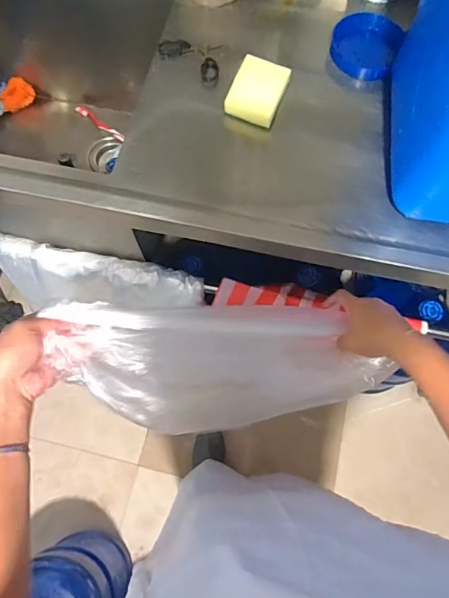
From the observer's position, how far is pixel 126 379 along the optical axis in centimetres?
45.8

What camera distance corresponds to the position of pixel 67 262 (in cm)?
90.9

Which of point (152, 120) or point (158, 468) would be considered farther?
point (158, 468)

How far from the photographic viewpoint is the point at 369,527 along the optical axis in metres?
0.323

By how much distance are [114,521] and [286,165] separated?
3.791ft

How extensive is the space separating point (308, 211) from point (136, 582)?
1.746 feet

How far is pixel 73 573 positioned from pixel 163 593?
82.2cm

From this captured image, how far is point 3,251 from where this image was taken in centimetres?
93.0

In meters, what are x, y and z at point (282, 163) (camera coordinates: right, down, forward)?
(0.093, -0.217, 0.687)

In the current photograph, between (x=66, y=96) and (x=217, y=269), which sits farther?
(x=66, y=96)

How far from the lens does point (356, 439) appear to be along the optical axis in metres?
1.380

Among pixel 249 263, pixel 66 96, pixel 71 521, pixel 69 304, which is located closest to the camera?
pixel 69 304

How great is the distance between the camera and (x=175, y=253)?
0.998 m

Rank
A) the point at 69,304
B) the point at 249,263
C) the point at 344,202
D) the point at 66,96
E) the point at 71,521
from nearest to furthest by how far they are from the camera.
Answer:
the point at 69,304 < the point at 344,202 < the point at 249,263 < the point at 66,96 < the point at 71,521

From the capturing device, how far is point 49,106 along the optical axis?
45.18 inches

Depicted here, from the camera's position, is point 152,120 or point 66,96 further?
point 66,96

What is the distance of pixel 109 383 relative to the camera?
0.457m

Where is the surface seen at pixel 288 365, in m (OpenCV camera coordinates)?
(0.078, 0.082, 0.517)

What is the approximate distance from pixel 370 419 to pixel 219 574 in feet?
4.013

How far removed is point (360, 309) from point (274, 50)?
69.0cm

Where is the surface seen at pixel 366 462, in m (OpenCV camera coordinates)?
(0.459, 0.528, 1.355)

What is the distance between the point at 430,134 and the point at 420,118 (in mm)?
38

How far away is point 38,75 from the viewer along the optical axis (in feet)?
3.663
